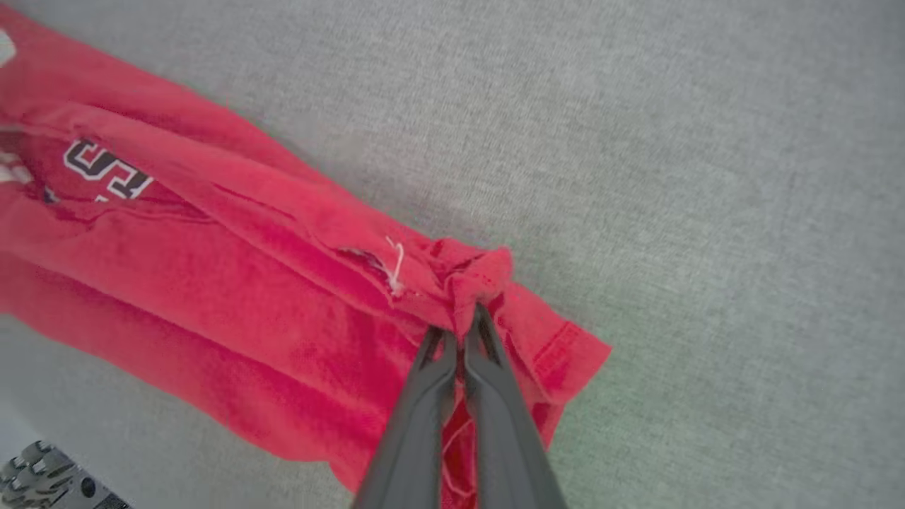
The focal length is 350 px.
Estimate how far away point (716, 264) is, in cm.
13.2
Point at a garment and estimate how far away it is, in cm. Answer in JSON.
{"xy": [199, 262], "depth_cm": 15.2}
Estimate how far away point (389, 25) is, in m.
0.162
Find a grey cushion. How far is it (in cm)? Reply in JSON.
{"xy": [655, 140], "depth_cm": 14.1}
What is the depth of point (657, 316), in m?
0.133
